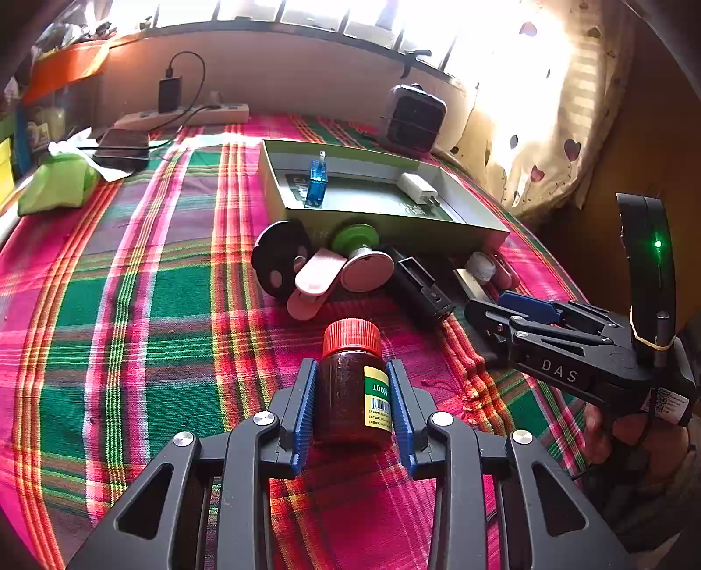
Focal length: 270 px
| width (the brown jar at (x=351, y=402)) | 3 centimetres. |
